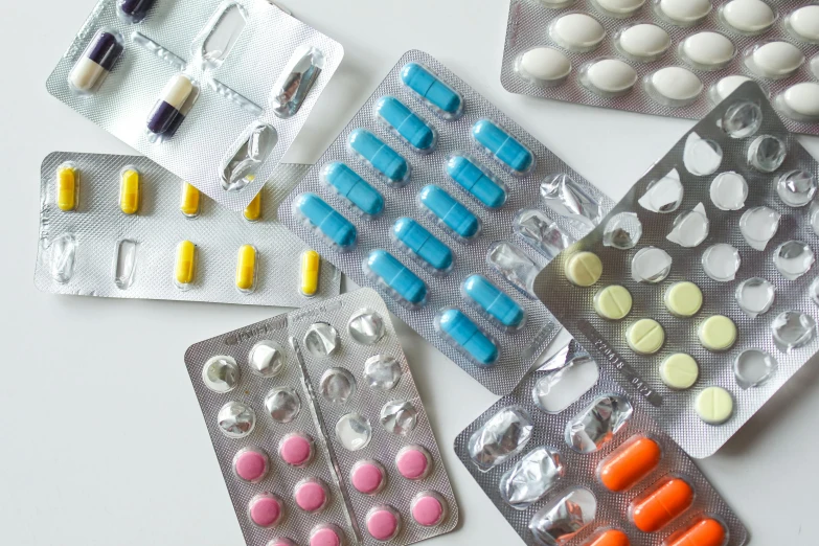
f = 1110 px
Q: 0.49 metres: is the blister pack at column 446, row 218 farther than that from the camera? Answer yes or no.
A: no
Q: how far away is the purple and white capsule at column 95, row 62 from the camera in this shot
Answer in meters. Just the number.
A: 0.301
Q: I'd like the distance from the camera to the pink tablet blister pack at column 323, row 429. Answer in meters. Just the number.
A: 0.303
Q: Quick one: depth of the blue capsule at column 503, row 146 (meters)? Just the number.
A: 0.297
Q: camera to the orange capsule at column 630, row 462 distance pls
Answer in meters. Just the number.
A: 0.295
Q: Camera distance of the surface at column 770, row 70 (meters)? Just the number.
A: 0.294
Q: If I'm looking through this camera, how far away is the surface at column 167, row 315 (meters)? Just the number.
A: 0.314
